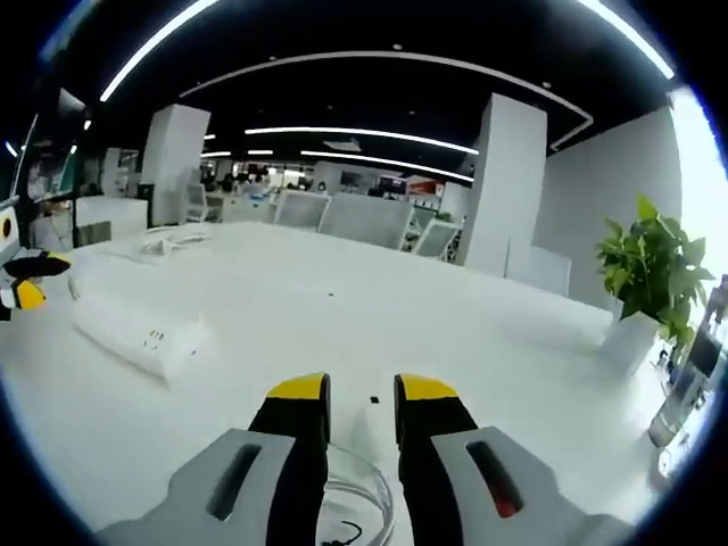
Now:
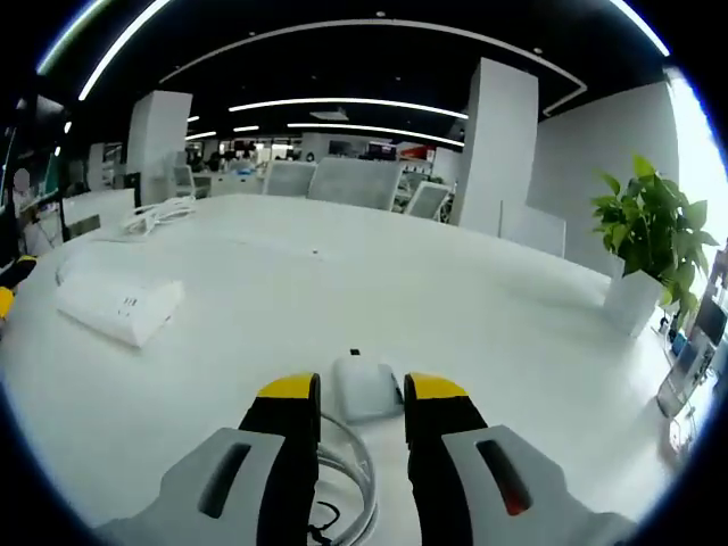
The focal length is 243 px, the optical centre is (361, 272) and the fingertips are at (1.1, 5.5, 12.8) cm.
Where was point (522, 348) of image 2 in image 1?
[523, 387]
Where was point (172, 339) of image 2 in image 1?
[195, 374]
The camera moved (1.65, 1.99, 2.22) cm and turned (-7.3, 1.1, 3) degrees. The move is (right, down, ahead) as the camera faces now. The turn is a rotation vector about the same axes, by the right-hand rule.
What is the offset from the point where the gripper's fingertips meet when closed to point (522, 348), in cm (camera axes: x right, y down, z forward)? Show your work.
Same point in image 1: (523, 387)
Lens distortion: too large to triangulate
Estimated depth ≈ 22.9 cm
Right of the camera ≈ 19.0 cm
Down from the camera ≈ 8.9 cm
From the fingertips = (right, down, depth) - fingertips = (19.0, 8.9, 22.9) - (1.1, 5.5, 12.8) = (17.9, 3.4, 10.1) cm
Between the fingers? no
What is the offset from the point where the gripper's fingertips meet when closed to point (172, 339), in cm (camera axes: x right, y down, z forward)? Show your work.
Same point in image 1: (195, 374)
Lens distortion: too large to triangulate
Estimated depth ≈ 16.1 cm
Right of the camera ≈ -16.8 cm
Down from the camera ≈ 5.9 cm
From the fingertips = (right, down, depth) - fingertips = (-16.8, 5.9, 16.1) - (1.1, 5.5, 12.8) = (-17.9, 0.4, 3.3) cm
Between the fingers? no
